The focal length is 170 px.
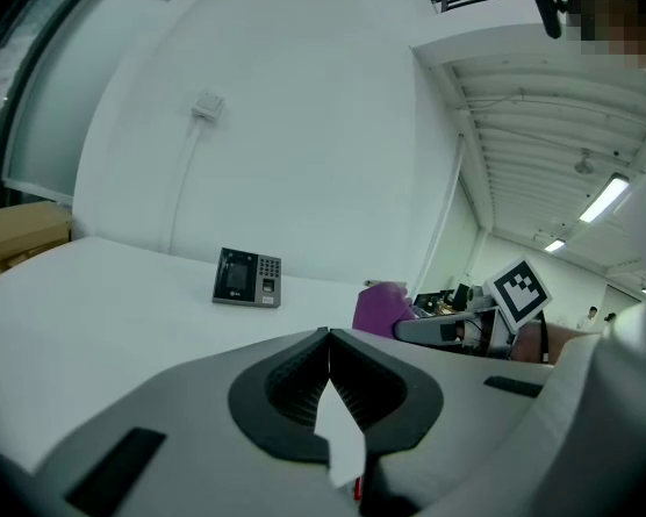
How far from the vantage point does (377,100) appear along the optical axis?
0.71 metres

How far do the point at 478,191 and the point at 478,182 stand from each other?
328 millimetres

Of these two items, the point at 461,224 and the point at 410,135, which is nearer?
the point at 410,135

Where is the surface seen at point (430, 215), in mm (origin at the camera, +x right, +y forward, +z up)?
(1012, 1463, 398)

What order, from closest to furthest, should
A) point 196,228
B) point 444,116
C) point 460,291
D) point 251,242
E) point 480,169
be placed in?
point 196,228
point 251,242
point 444,116
point 480,169
point 460,291

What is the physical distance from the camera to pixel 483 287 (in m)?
0.18

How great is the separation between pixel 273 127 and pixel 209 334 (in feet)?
2.20

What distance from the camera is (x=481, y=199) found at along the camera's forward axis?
2646 mm

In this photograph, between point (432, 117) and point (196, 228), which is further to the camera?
point (432, 117)

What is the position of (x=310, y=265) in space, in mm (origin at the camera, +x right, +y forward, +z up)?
(-60, 852, -34)

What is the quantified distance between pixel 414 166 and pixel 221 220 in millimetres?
1253

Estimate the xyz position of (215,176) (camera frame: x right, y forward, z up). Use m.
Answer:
(-0.363, 0.501, 0.274)

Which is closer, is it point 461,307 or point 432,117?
point 432,117

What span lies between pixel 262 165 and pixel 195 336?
1.872ft

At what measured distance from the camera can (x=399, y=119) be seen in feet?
2.76

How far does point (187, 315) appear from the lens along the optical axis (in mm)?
282

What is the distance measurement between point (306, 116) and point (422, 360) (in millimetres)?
806

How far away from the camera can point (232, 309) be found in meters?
0.36

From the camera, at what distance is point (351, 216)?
0.90 metres

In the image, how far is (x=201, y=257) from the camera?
56.4 cm

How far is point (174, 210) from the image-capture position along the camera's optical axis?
46.5cm

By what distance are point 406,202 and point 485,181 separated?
2.40 m

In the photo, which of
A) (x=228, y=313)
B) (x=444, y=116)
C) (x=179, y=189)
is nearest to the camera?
(x=228, y=313)
